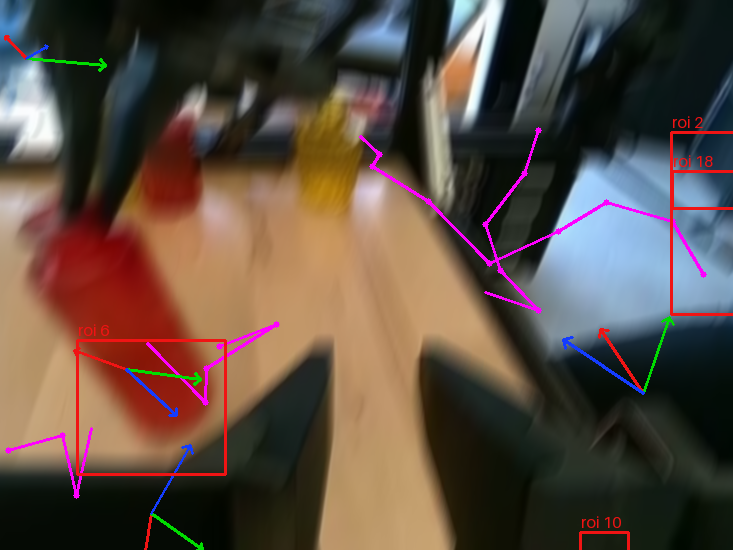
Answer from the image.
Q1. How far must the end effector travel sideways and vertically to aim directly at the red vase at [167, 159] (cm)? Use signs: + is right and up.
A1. -16.1, 0.4

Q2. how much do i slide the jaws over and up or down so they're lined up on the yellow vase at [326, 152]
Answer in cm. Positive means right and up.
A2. -1.2, 0.8

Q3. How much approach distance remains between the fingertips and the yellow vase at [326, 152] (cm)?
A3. 40.3

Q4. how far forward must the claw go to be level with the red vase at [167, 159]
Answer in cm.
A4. 37.6

